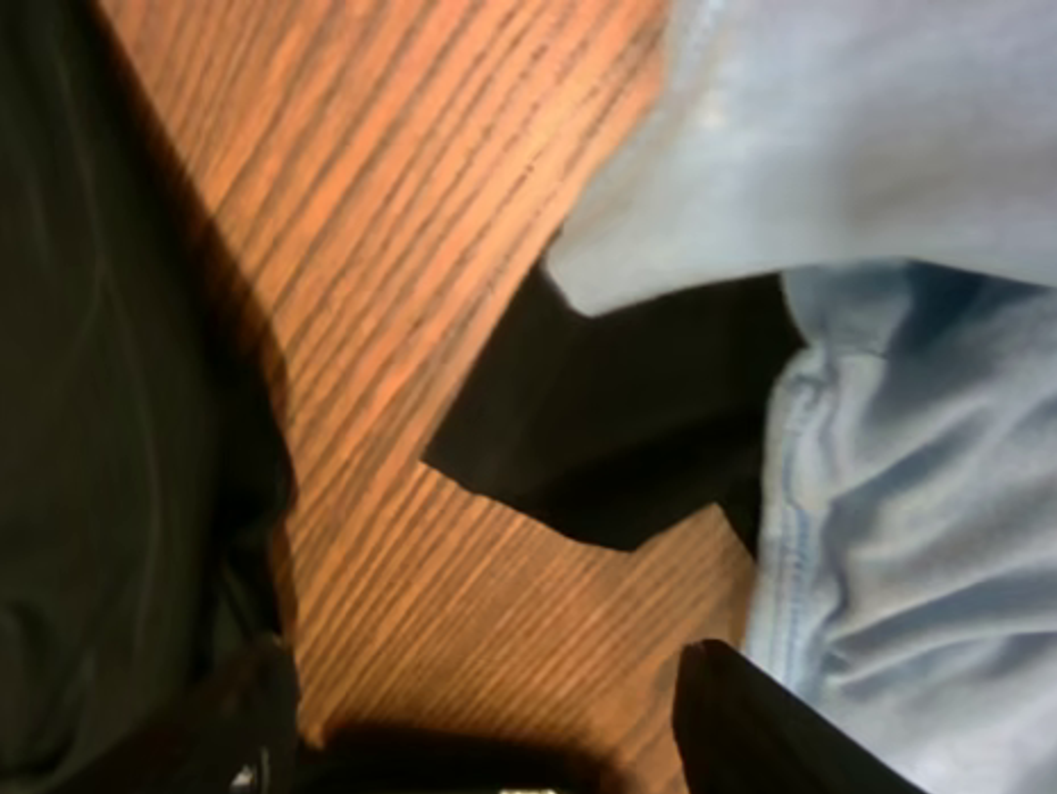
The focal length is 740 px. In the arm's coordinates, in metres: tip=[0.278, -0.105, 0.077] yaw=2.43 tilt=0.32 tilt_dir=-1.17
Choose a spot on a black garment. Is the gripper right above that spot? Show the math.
Black garment: pixel (619, 433)
Where the gripper would land: (581, 472)
Offset right in the image ≈ 0.008 m
Offset up in the image ≈ 0.009 m
Image right, in the arm's axes = (cos(yaw), sin(yaw)) = (cos(2.43), sin(2.43)) = (-0.757, 0.653)
Image up, in the arm's axes = (-sin(yaw), cos(yaw)) = (-0.653, -0.757)
Move = offset right · image right + offset up · image up = 0.008 · (-0.757, 0.653) + 0.009 · (-0.653, -0.757) = (-0.012, -0.002) m
Goal = tip + move = (0.278, -0.105) + (-0.012, -0.002) = (0.266, -0.107) m
Distance to move = √((-0.012)² + (-0.002)²) = 0.012 m
Lined up (within 0.02 m)? 0.012 < 0.02, so yes
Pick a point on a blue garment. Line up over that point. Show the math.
Blue garment: pixel (992, 456)
Where the gripper would land: (581, 472)
Offset right in the image ≈ 0.072 m
Offset up in the image ≈ 0.017 m
Image right, in the arm's axes = (cos(yaw), sin(yaw)) = (cos(2.43), sin(2.43)) = (-0.757, 0.653)
Image up, in the arm's axes = (-sin(yaw), cos(yaw)) = (-0.653, -0.757)
Move = offset right · image right + offset up · image up = 0.072 · (-0.757, 0.653) + 0.017 · (-0.653, -0.757) = (-0.066, 0.034) m
Goal = tip + move = (0.278, -0.105) + (-0.066, 0.034) = (0.212, -0.071) m
Distance to move = √((-0.066)² + 0.034²) = 0.074 m
Already lined up (within 0.02 m)? 0.074 ≥ 0.02, so no
